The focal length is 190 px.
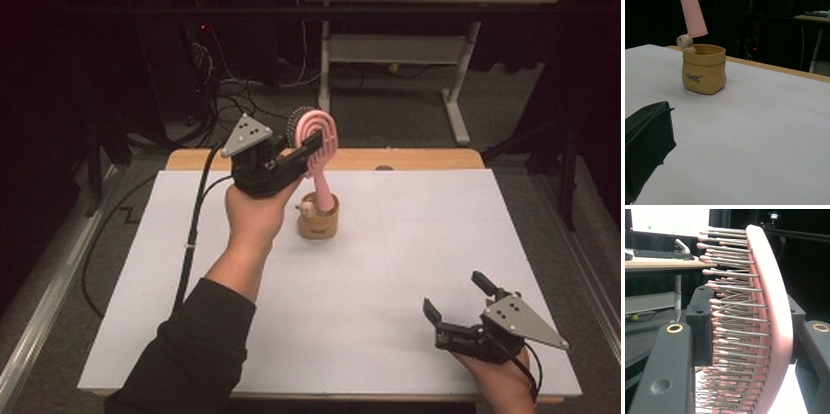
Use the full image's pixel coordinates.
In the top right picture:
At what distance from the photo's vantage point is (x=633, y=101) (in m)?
0.333

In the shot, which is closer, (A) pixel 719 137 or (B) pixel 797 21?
(A) pixel 719 137

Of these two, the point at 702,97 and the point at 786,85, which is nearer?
the point at 702,97

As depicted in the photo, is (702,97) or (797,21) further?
(797,21)

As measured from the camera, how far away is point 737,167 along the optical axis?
0.205m

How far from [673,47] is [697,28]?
0.485m

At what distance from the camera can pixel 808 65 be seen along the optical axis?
1622 millimetres

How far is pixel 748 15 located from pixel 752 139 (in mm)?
1180

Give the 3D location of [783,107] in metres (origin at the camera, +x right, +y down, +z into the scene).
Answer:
(0.097, 0.008, 0.311)

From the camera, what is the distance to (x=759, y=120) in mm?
278

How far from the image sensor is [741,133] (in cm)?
25.3

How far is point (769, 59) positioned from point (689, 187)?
1815 millimetres

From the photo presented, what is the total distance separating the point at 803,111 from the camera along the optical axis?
299mm

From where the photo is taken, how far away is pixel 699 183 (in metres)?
0.190

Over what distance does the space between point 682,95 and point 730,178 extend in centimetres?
20.3

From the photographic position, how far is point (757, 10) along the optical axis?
72.38 inches

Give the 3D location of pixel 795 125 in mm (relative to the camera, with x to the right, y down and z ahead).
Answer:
(102, 34, 268)
